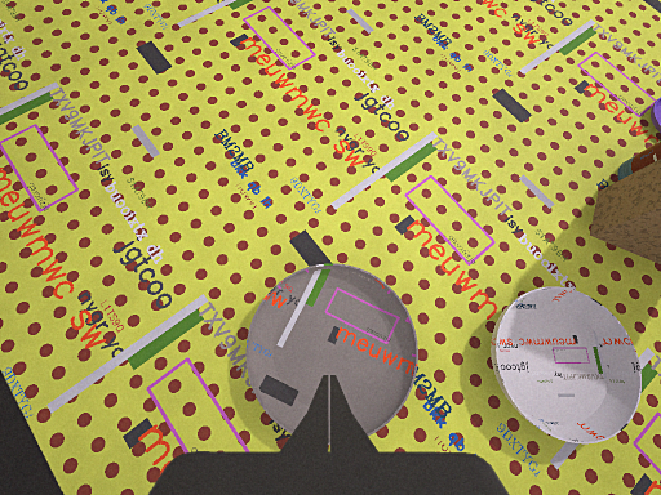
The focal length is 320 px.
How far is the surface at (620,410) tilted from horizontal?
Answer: 74°.
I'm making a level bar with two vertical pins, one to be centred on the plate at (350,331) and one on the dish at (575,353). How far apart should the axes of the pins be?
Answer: 7 in.
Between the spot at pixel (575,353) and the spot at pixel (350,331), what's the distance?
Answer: 8 in.
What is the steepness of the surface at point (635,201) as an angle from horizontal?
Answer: 90°.
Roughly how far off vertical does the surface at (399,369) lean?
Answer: 64°.
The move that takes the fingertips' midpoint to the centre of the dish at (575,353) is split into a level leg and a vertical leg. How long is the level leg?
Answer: 8 in.
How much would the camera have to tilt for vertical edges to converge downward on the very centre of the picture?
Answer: 17°.
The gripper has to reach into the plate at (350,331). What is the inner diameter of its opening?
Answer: 5 in.
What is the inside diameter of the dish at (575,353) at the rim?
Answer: 4 in.
